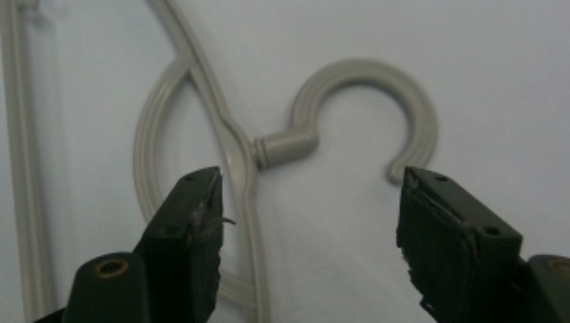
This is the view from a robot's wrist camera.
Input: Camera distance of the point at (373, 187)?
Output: About 170mm
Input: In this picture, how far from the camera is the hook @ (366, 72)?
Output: About 183mm
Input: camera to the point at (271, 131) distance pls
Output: About 181mm
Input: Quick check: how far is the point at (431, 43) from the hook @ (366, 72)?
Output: About 37mm
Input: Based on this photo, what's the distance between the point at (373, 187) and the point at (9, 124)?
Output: About 178mm
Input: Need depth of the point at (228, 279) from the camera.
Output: About 158mm
